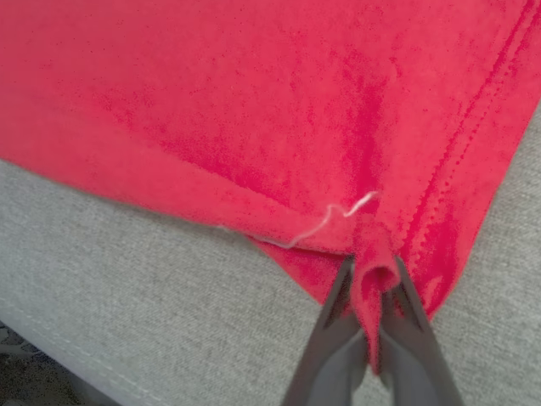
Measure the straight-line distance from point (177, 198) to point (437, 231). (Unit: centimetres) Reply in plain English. Close to 8.9 centimeters.
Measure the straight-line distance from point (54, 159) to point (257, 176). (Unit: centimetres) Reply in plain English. Close to 8.7 centimeters.
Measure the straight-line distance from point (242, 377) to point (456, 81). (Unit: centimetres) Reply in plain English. Close to 12.0 centimeters.
